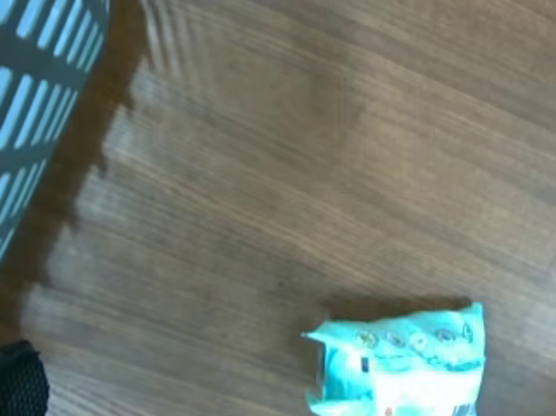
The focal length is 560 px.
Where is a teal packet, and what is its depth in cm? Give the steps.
Position in the image: (403, 363)
Endpoints: (319, 377), (482, 368)
Size in pixels = √((482 − 319)² + (377 − 368)²) = 163 px
Actual size ≈ 9.8 cm
Distance from the camera = focal length × actual size ÷ size in pixels = 560 × 9.8 ÷ 163 = 33.7 cm
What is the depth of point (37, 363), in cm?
9.6
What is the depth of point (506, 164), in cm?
36.1
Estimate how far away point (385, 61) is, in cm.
34.6
